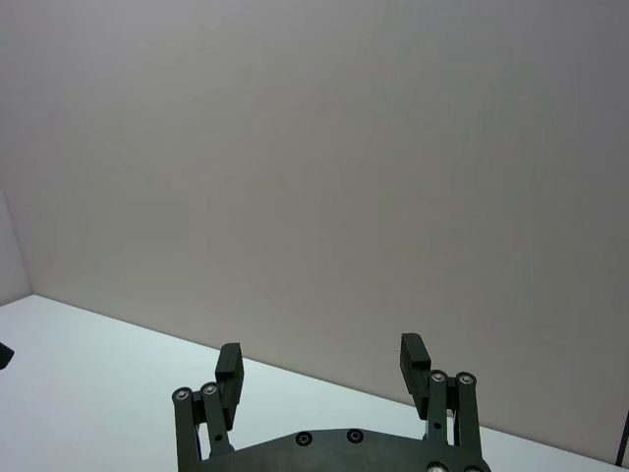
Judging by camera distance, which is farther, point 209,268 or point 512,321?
point 209,268

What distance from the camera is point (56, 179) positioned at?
0.641m

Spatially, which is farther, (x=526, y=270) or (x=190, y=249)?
(x=190, y=249)

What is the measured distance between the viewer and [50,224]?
690 mm

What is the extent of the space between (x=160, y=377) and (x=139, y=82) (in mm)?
394

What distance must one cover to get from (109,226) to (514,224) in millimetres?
572

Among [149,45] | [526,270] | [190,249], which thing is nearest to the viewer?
[526,270]

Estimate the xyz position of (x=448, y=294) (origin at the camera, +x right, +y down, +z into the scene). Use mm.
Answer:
(139, 60, 395)

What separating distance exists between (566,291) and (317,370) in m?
0.302

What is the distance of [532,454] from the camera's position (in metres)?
0.387

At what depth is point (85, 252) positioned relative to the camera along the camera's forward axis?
666 mm

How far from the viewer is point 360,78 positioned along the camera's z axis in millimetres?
370

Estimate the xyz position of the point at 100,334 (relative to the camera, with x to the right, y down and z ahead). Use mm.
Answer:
(-344, 160, 623)

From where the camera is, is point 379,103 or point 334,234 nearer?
point 379,103

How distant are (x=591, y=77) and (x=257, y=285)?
1.329 feet

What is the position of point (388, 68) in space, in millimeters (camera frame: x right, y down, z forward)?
(70, -155, 355)

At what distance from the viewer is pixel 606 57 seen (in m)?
0.285

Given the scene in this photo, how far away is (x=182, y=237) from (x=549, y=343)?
1.506 ft

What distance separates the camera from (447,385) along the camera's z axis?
138mm

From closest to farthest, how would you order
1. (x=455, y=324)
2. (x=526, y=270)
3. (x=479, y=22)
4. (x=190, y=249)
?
(x=479, y=22), (x=526, y=270), (x=455, y=324), (x=190, y=249)

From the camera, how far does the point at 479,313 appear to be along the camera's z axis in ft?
1.268

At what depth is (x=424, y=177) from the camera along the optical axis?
0.371 meters

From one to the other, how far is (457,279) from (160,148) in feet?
1.322
